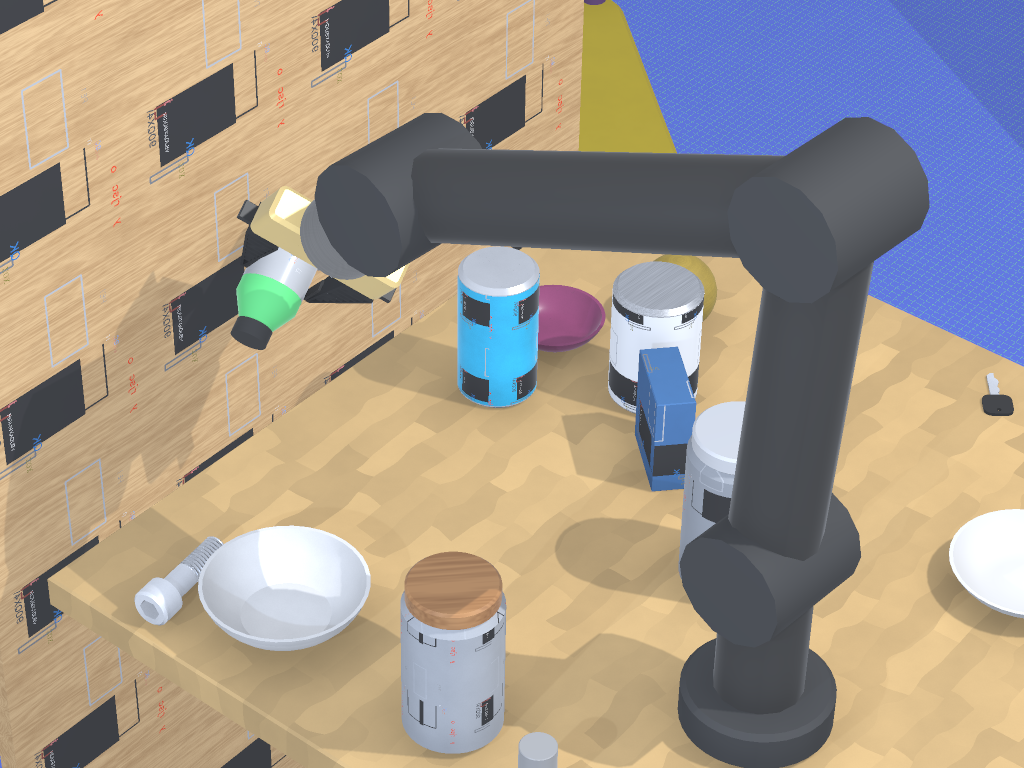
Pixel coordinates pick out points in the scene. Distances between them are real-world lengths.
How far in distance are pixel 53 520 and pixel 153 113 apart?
0.341 m

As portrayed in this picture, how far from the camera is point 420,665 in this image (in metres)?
1.910

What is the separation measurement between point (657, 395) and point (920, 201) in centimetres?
48.1

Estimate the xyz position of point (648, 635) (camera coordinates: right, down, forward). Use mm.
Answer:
(102, 188, 2060)

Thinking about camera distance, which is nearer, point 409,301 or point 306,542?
point 306,542

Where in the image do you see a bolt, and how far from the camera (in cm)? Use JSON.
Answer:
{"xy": [176, 584], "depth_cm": 206.2}

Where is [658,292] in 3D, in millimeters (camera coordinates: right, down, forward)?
(118, -74, 2214)

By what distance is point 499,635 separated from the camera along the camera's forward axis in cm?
190.8

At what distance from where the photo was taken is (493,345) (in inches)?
87.61

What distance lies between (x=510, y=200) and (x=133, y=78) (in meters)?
0.361

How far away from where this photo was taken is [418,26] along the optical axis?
228.6 centimetres

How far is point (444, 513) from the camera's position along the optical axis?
2.165 m

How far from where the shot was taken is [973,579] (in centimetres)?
210.4

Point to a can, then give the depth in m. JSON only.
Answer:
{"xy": [497, 326], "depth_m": 2.213}

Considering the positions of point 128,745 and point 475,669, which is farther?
point 128,745

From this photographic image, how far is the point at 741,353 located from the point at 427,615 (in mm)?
550

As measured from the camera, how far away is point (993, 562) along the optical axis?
2124 mm

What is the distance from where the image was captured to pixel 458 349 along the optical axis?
226.0 cm

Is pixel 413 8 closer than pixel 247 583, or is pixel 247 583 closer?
pixel 247 583
